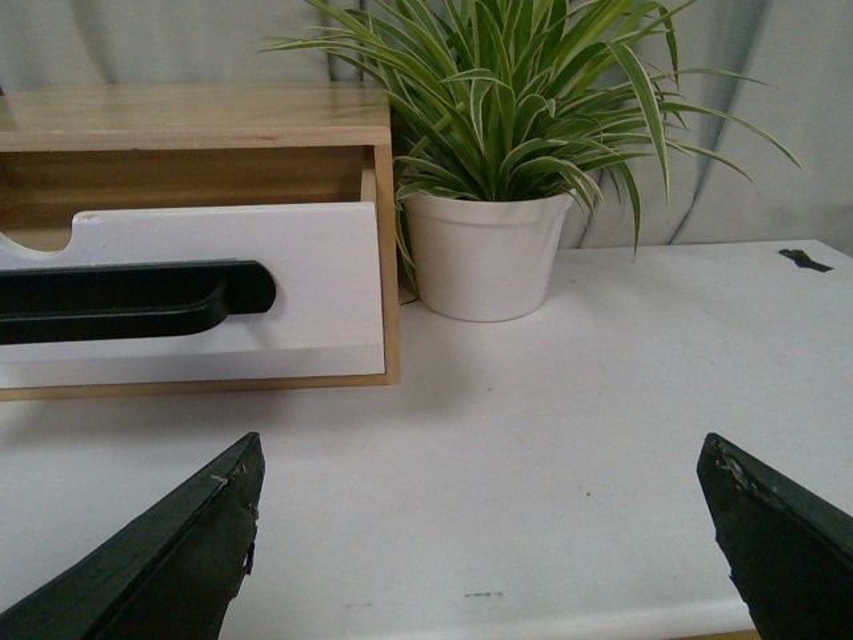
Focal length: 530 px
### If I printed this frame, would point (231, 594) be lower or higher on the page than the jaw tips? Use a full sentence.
In the frame, point (231, 594) appears lower than the jaw tips.

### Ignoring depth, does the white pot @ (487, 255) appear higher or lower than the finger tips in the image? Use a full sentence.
The white pot @ (487, 255) is higher in the image.

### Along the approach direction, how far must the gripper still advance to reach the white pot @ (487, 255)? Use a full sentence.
The along-axis distance from the fingertips to the white pot @ (487, 255) works out to 0.38 meters.

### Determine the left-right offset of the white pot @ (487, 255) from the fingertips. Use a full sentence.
The side offset from the fingertips to the white pot @ (487, 255) works out to 0.05 meters right.

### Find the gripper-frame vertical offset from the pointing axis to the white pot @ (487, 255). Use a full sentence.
For the arm to point straight at the white pot @ (487, 255), its up/down shift in the end effector's frame is 0.12 meters down.

